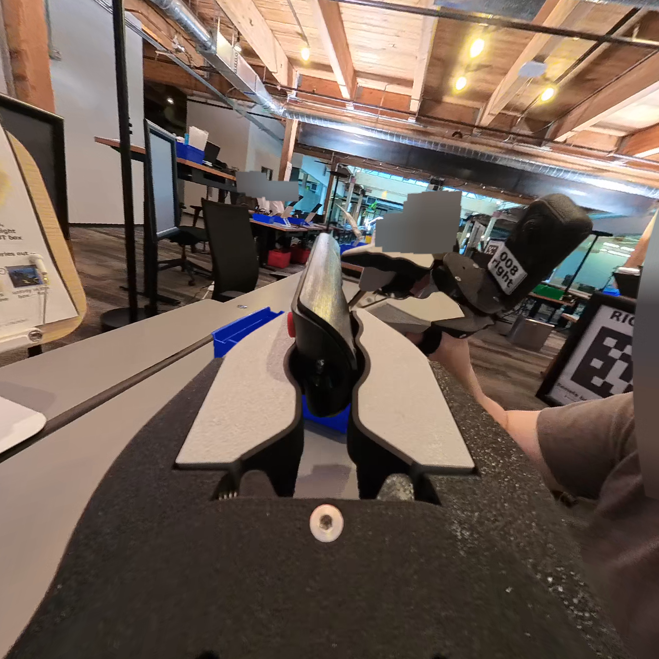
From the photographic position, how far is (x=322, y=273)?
0.119 metres

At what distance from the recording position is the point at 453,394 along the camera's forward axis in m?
0.083

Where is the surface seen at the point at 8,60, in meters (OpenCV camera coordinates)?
(-2.133, -1.786, 1.839)

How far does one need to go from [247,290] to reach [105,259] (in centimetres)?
265.2

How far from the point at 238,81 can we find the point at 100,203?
9.548 ft

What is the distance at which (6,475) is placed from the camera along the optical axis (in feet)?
0.959

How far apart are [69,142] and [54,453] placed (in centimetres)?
546.1

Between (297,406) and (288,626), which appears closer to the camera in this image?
(288,626)

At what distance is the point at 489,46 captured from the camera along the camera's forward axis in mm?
3470

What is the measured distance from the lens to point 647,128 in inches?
167.94

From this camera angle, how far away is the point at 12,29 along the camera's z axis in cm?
177.8

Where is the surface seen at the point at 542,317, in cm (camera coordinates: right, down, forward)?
(367.6, -20.5, 478.0)

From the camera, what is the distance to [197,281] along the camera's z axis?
3.180 meters

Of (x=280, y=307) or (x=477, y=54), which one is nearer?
(x=280, y=307)

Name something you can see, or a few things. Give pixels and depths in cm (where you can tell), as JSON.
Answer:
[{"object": "grey table", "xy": [89, 360], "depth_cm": 48.7}, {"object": "instruction board", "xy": [32, 271], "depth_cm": 30.8}, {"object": "blue bin", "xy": [246, 326]}, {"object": "black remote", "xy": [322, 313], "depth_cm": 8.9}]

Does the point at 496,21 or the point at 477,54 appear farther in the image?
the point at 477,54

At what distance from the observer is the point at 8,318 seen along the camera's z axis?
0.932 ft

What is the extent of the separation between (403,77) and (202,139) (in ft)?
14.082
